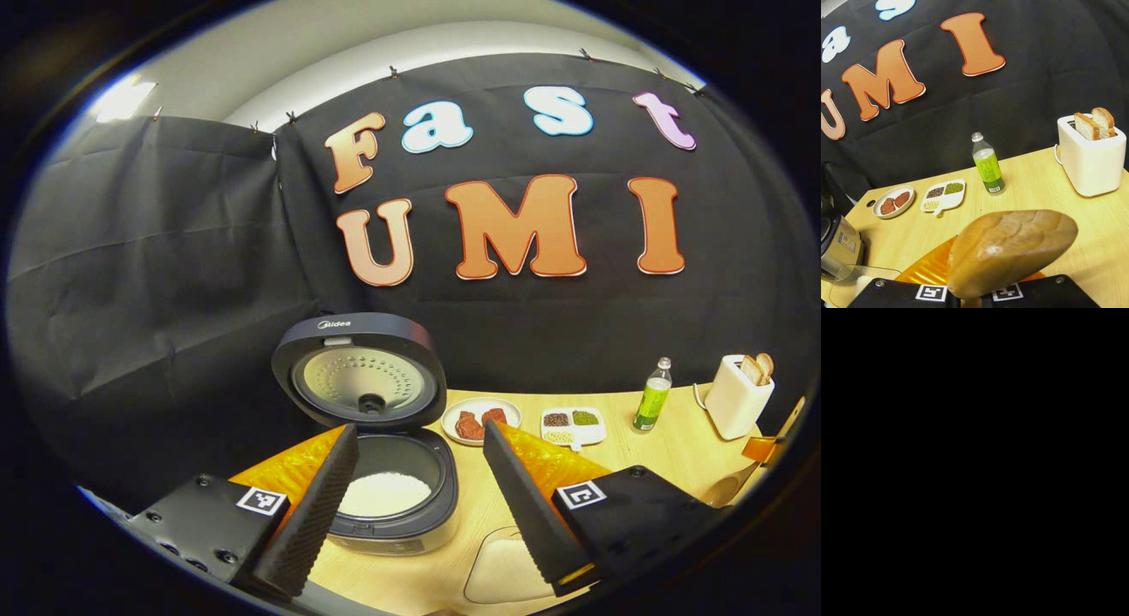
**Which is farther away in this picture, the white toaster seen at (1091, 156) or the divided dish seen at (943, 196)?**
the divided dish

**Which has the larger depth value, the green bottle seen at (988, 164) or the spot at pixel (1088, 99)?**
the spot at pixel (1088, 99)

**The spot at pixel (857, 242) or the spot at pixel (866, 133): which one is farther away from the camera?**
the spot at pixel (866, 133)

